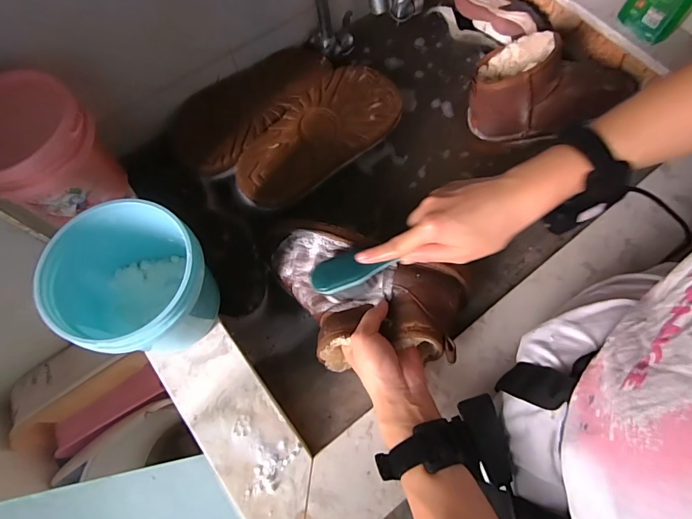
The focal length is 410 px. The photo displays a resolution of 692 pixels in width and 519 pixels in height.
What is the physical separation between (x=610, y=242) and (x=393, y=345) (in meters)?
0.284

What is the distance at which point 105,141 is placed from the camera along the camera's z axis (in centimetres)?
53.5

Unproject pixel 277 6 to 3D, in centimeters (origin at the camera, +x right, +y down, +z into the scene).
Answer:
(-9.6, -35.7, 57.7)

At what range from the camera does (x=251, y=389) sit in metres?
0.404

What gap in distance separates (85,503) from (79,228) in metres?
0.211

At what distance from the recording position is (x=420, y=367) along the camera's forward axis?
1.239ft

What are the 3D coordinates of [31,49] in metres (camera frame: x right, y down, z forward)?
(-0.339, -0.226, 0.440)

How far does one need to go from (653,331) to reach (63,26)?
0.608 metres

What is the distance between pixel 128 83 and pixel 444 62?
47.1cm

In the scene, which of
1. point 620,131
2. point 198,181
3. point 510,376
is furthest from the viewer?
point 198,181

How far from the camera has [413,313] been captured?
0.391m

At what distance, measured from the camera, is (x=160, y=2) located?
0.490m

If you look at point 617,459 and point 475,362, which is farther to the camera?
point 475,362

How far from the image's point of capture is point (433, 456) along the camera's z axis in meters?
0.311

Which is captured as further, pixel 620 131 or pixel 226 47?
pixel 226 47

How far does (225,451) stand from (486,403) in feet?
0.799

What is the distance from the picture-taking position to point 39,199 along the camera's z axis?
40.0 cm

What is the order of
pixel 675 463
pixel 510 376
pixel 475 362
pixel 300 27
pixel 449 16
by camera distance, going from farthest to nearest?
1. pixel 449 16
2. pixel 300 27
3. pixel 475 362
4. pixel 510 376
5. pixel 675 463

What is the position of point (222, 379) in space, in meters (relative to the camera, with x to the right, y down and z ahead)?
(-0.124, 0.120, 0.407)

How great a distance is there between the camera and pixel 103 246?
1.238ft

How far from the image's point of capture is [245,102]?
0.615 metres

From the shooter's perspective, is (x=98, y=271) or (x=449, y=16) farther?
(x=449, y=16)
